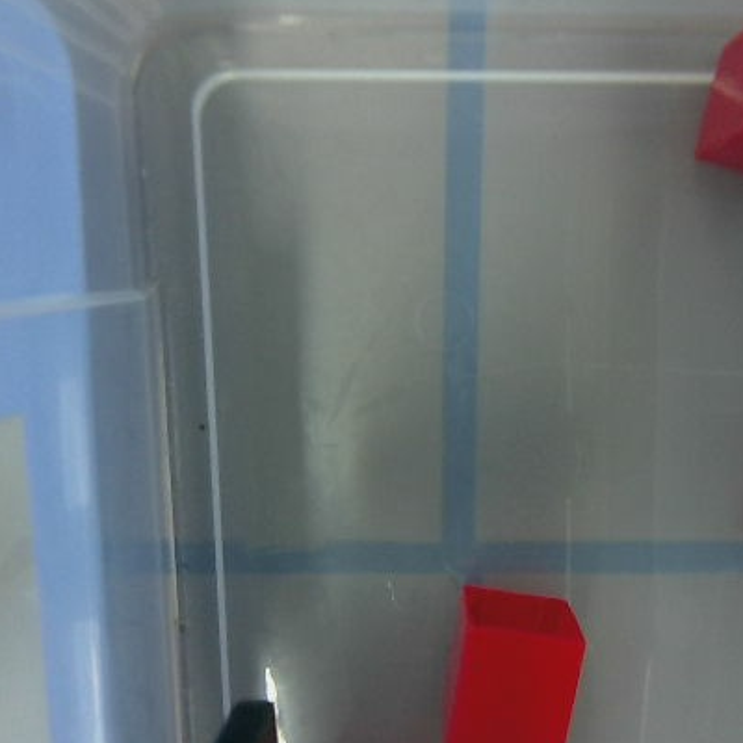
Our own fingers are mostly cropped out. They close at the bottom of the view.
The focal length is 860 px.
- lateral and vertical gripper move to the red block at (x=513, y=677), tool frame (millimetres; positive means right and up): 2, -31
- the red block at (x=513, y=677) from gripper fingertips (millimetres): 94
